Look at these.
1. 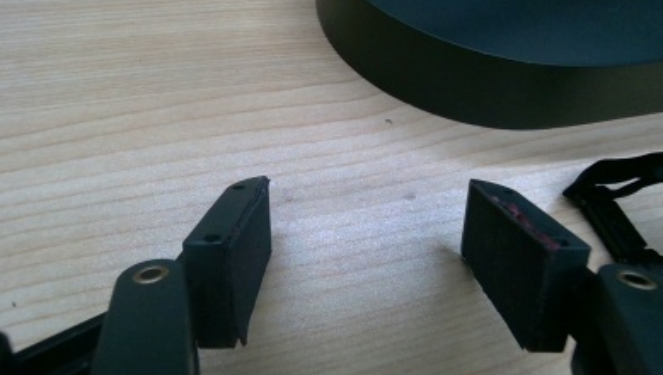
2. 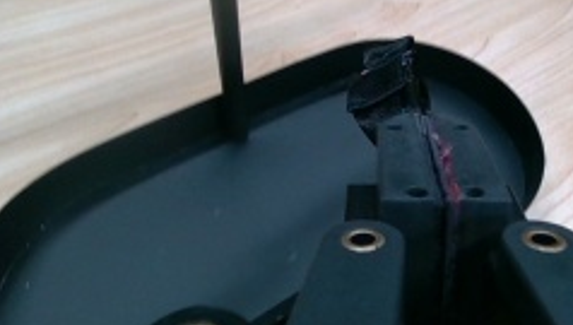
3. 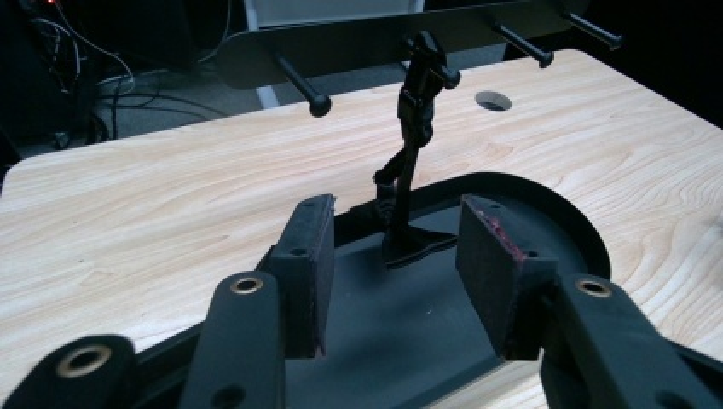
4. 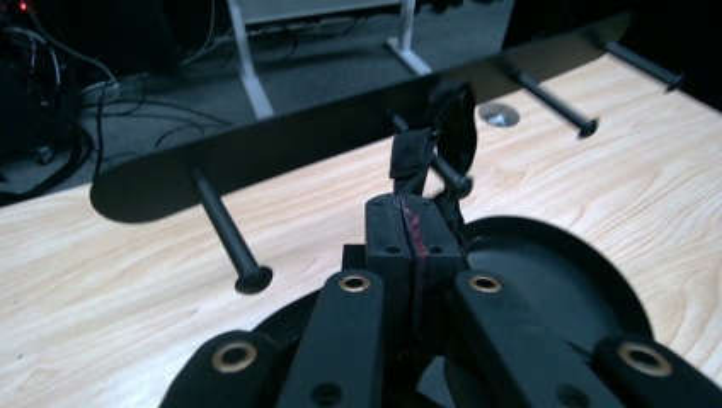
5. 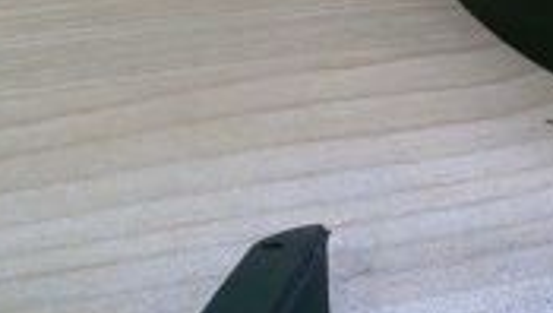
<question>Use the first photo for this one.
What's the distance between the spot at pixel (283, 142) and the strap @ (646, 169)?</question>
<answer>10.9 cm.</answer>
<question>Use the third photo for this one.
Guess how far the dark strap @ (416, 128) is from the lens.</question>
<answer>19.7 cm.</answer>
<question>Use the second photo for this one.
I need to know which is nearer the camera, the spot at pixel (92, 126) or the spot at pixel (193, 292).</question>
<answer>The spot at pixel (193, 292).</answer>
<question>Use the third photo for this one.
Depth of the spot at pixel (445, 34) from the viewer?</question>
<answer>19.6 cm.</answer>
